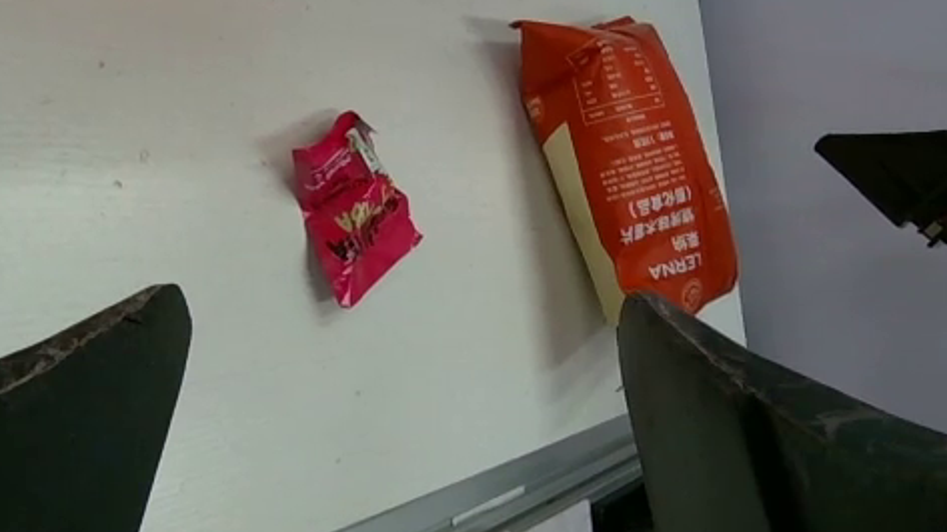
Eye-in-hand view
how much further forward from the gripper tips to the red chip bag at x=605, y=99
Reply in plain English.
Measured along the approach axis, the fingertips are short of the red chip bag at x=605, y=99 by 32.3 centimeters.
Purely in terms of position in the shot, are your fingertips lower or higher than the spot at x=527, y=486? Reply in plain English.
In the shot, the fingertips appear higher than the spot at x=527, y=486.
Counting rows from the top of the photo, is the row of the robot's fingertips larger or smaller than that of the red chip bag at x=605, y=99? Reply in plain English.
The row number is larger for the robot's fingertips.
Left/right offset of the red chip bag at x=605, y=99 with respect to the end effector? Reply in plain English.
Lining my fingers up with the red chip bag at x=605, y=99 takes a sideways move of 12.5 centimeters right.
